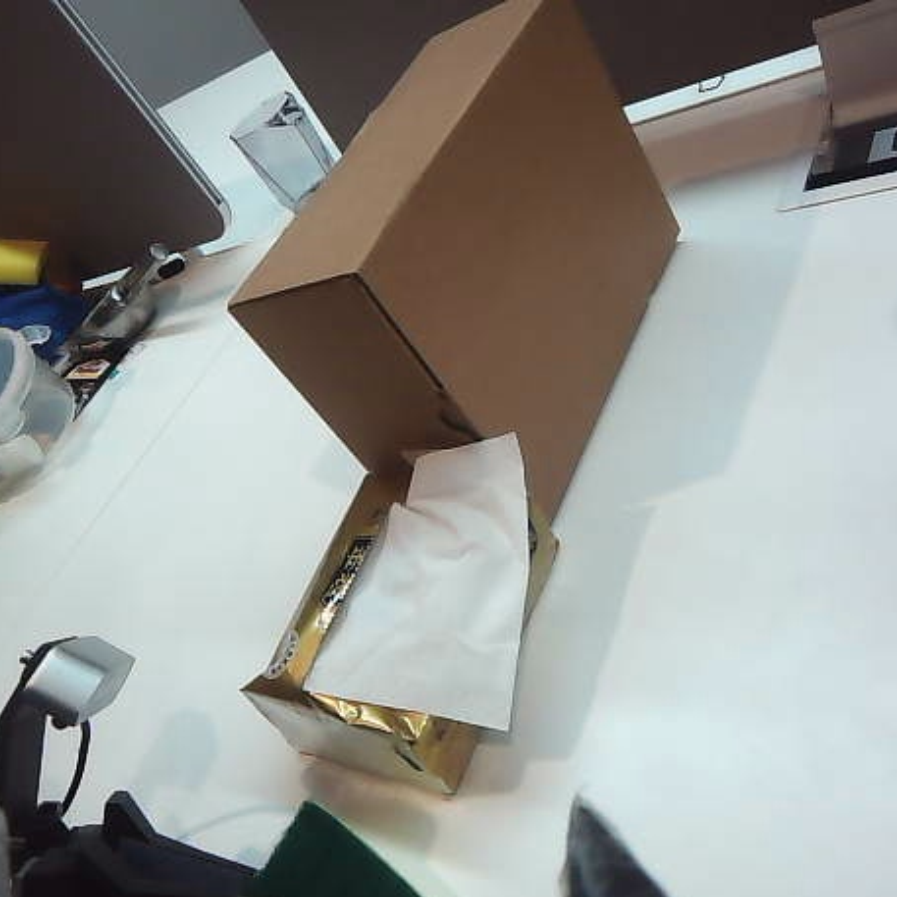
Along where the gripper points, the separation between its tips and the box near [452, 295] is 12.4 in.
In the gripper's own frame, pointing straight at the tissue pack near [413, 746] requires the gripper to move down.
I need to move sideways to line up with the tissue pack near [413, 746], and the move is 0.8 in to the right.
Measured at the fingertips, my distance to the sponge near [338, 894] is 11.0 in.
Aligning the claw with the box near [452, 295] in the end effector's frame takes 1.5 in to the right and 2.3 in down.
